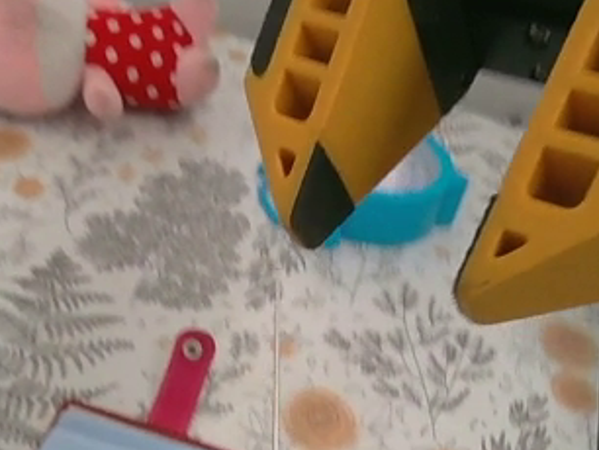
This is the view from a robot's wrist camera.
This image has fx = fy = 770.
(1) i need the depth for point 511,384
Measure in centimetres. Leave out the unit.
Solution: 45.0
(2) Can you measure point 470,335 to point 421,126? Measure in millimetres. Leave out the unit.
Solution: 298
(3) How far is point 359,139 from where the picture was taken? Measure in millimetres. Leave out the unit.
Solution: 179
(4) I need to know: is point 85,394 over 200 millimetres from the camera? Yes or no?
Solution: yes
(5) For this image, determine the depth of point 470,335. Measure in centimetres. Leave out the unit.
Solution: 47.7
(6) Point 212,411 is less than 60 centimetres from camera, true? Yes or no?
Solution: yes
